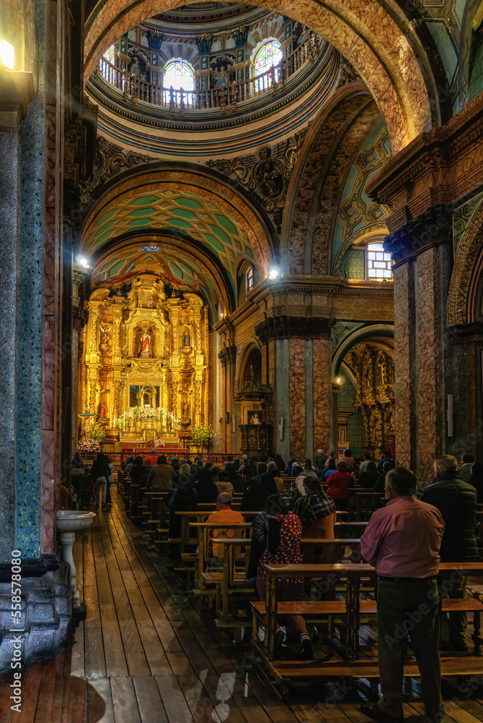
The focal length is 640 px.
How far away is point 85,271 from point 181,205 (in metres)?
5.70

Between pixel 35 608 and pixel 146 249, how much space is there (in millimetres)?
26354

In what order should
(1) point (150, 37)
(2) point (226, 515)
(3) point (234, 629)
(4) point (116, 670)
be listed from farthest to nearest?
(1) point (150, 37) > (2) point (226, 515) > (3) point (234, 629) > (4) point (116, 670)

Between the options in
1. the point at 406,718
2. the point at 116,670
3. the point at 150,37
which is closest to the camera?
the point at 406,718

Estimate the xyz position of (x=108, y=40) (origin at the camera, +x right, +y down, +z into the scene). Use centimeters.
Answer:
(-246, -593, 1180)

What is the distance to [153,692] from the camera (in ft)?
13.8

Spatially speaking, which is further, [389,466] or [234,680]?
[389,466]

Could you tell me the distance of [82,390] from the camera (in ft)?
107

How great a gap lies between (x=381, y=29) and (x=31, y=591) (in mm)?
11077

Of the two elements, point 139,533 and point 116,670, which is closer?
point 116,670

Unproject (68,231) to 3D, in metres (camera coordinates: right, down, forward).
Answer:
(-2.82, -2.12, 10.42)

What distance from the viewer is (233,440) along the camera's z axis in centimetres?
2648

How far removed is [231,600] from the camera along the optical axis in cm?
661

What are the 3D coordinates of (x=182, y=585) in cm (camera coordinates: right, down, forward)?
(-67, 258, 732)

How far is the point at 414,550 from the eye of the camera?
367 centimetres

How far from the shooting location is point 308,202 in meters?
19.9

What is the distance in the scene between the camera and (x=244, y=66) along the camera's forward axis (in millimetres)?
21016

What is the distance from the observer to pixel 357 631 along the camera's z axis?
4.44 m

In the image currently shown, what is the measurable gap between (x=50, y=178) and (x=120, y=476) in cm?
1438

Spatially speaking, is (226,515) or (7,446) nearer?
(7,446)

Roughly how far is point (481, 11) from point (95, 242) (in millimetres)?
19326

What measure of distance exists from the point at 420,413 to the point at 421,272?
2.40 meters

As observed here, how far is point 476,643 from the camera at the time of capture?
187 inches
